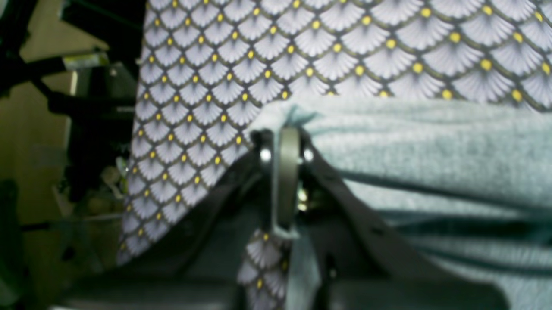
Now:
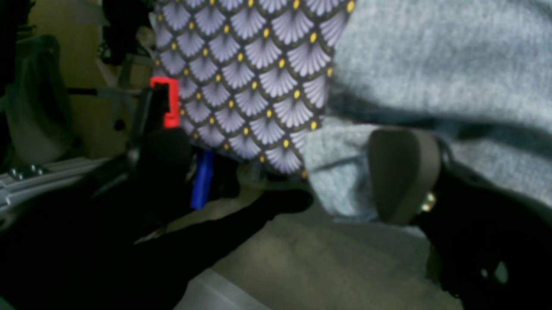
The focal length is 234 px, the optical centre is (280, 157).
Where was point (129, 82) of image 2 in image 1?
[87, 207]
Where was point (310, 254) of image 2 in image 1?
out of view
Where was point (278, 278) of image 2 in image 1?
out of view
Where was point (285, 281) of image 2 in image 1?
out of view
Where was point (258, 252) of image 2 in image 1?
out of view
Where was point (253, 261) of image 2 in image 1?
out of view
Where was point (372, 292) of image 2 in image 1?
out of view
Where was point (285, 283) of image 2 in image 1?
out of view
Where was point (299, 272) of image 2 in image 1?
out of view
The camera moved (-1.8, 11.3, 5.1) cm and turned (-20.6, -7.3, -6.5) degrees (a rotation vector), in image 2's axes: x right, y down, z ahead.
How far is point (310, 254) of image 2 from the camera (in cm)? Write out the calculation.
In image 1: out of view, so can't triangulate
Depth by eye ≈ 104.9 cm
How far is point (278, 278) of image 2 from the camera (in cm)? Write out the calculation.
In image 1: out of view, so can't triangulate
Depth by eye ≈ 115.2 cm
